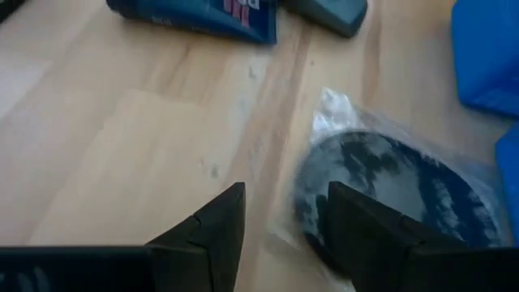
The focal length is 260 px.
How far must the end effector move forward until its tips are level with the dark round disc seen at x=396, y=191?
0.018 metres
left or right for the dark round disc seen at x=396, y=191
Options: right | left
right
